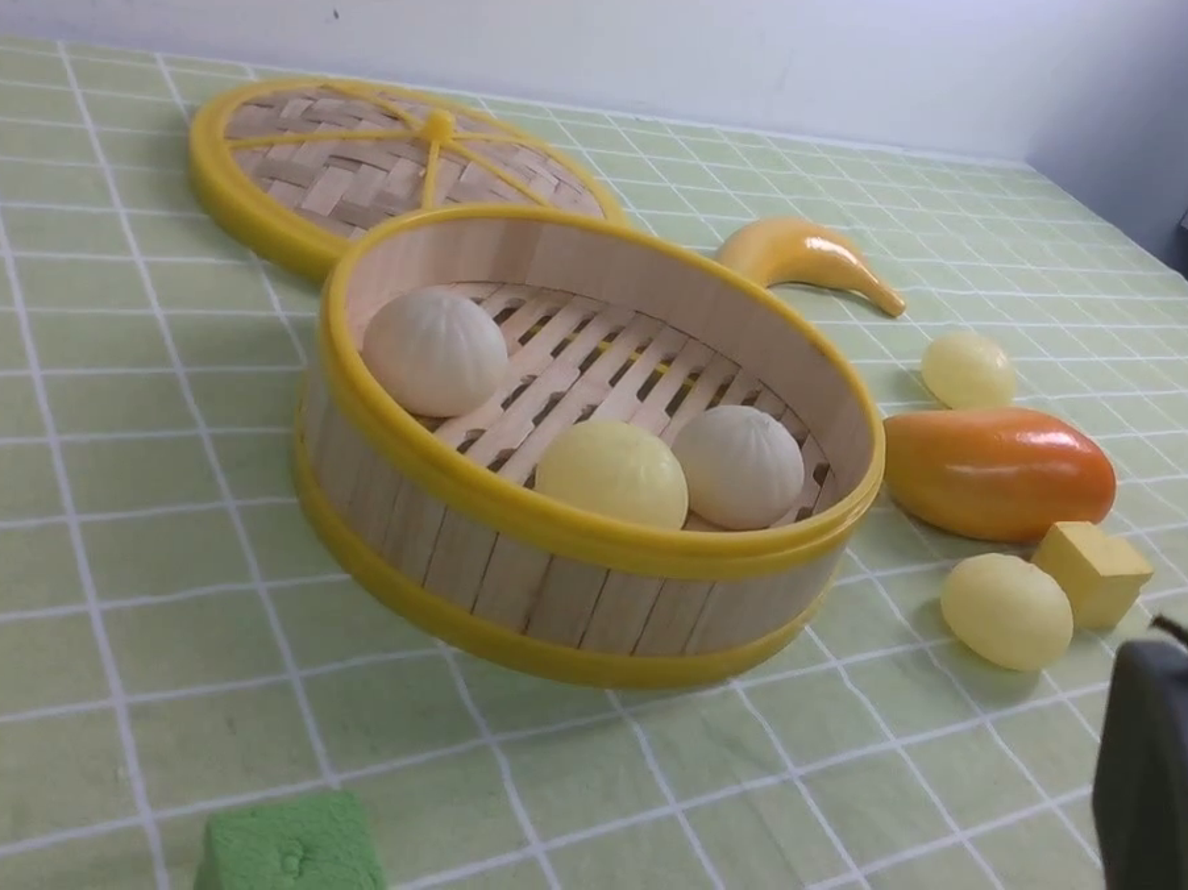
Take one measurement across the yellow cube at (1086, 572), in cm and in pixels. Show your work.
Real size ≈ 4.8 cm
Endpoints: (1043, 540), (1130, 605)
Size in the image = √((1130 - 1043)² + (605 - 540)²) = 109 px
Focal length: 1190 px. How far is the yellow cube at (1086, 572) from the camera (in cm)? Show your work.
Distance from the camera = focal length · real size / size in the image = 1190 · 4.8 / 109 = 52.4 cm
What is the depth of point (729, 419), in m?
0.44
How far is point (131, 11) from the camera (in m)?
0.64
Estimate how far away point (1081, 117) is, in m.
1.14
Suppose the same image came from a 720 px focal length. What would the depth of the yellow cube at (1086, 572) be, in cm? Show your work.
Distance from the camera = focal length · real size / size in the image = 720 · 4.8 / 109 = 31.7 cm
